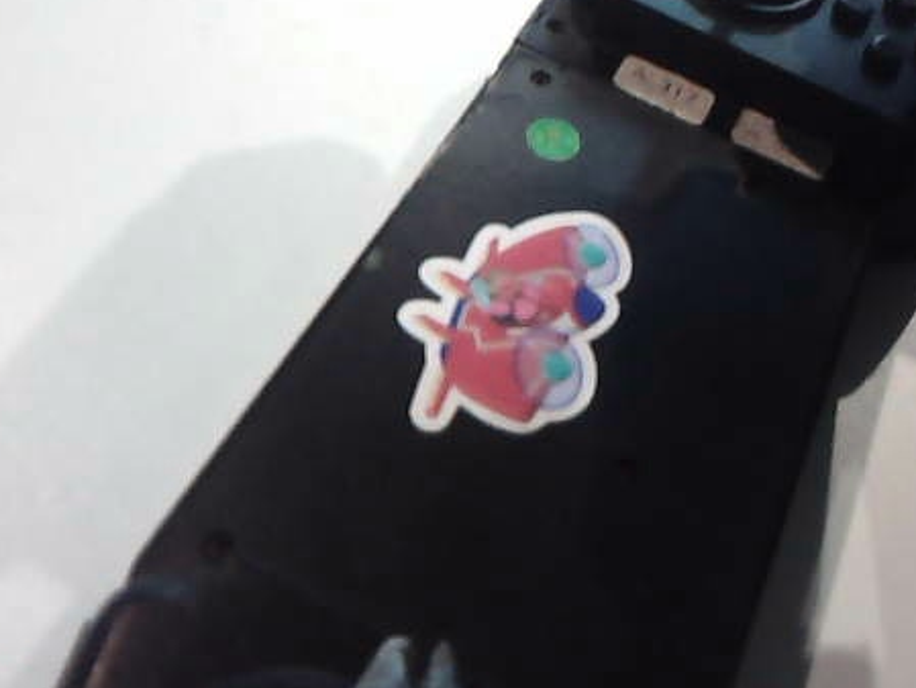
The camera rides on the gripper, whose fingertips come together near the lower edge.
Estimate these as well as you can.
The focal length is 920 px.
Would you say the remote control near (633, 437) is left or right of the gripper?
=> Right.
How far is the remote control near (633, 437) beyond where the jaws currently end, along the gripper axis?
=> 5.1 centimeters.
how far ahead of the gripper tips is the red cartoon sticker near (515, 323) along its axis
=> 6.6 centimeters.
